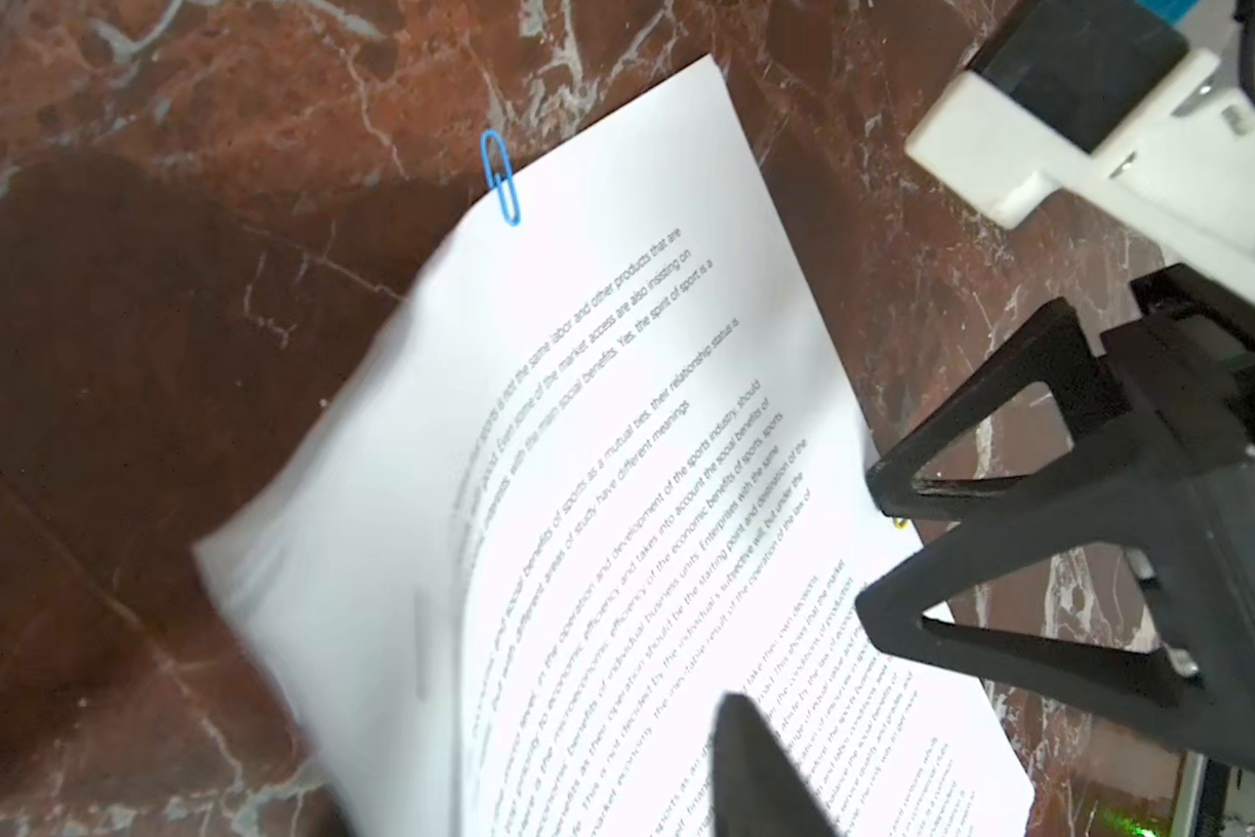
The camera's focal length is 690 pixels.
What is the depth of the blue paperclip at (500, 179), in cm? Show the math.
Real size ≈ 2.2 cm
Edge pixels: (490, 129), (511, 226)
Size in the image = sqrt((511 - 490)^2 + (226 - 129)^2) = 99 px
Distance from the camera = focal length * real size / size in the image = 690 * 2.2 / 99 = 15.3 cm
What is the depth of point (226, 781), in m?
0.119
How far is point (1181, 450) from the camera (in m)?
0.127
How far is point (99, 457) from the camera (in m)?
0.114
